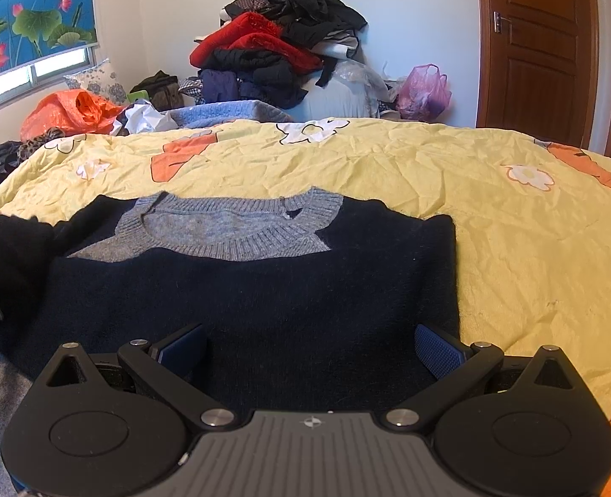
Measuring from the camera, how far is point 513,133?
1.251ft

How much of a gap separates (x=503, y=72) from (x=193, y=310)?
214.2 cm

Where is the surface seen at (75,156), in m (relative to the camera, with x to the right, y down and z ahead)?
(-0.466, -0.186, 0.494)

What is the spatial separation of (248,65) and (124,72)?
1.559m

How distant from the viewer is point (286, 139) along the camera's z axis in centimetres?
38.7

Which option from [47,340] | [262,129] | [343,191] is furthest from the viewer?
[262,129]

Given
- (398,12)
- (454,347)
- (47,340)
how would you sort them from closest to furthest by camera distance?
(454,347) → (47,340) → (398,12)

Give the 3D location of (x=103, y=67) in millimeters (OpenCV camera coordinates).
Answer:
(-1421, -1267, 1603)

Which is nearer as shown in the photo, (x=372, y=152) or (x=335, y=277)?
(x=335, y=277)

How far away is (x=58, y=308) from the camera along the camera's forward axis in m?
0.157

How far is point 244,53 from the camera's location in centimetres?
122.7

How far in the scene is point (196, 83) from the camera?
1.356m

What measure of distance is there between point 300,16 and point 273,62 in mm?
397

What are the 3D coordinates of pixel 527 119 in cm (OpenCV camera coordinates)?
(143.1, -84.3, 154.5)

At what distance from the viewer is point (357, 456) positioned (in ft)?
0.150

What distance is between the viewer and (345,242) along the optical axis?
0.203 metres

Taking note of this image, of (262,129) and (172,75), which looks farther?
(172,75)

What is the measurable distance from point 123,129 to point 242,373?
762mm

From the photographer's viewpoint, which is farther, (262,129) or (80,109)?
(80,109)

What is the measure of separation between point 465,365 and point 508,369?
16mm

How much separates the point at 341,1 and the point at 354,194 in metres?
1.963

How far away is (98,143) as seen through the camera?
1.706ft

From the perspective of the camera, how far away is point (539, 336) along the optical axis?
12.5 cm
